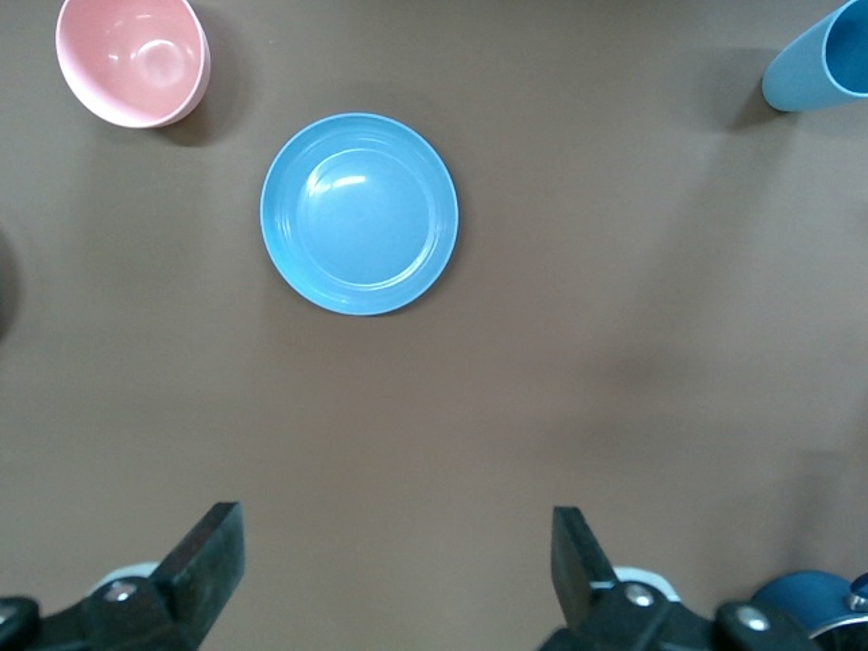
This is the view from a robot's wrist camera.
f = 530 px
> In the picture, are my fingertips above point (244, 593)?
yes
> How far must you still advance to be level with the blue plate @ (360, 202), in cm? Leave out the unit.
39.6
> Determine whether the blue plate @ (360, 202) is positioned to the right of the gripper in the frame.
no
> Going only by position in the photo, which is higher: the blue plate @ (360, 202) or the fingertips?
the blue plate @ (360, 202)
